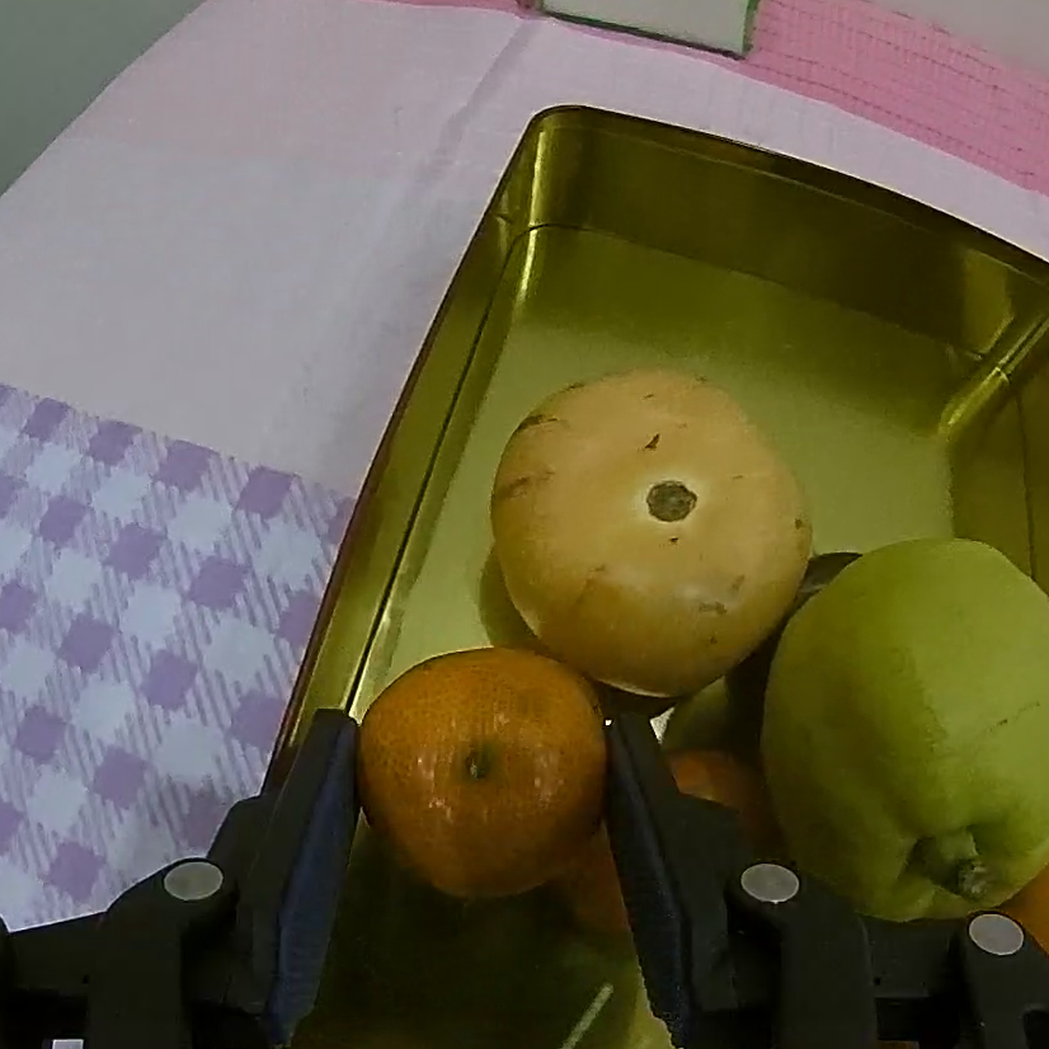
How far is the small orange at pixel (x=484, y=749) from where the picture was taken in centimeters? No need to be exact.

10 cm

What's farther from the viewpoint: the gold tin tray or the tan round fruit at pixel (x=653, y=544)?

the gold tin tray

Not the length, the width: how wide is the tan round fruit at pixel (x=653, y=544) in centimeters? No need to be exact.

6 cm

